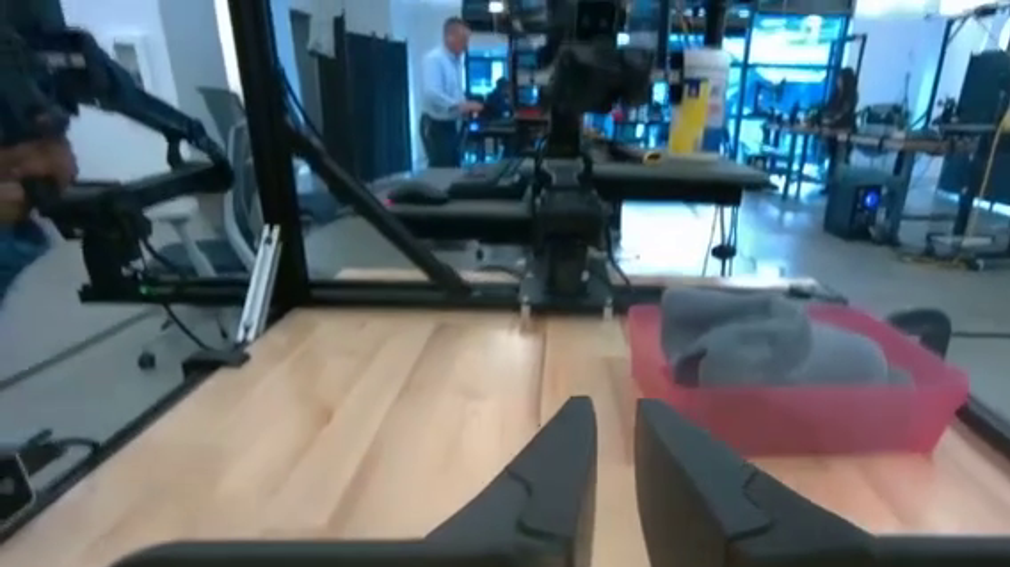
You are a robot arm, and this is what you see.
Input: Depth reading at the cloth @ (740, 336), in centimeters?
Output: 44.4
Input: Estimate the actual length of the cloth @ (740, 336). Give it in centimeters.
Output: 18.4
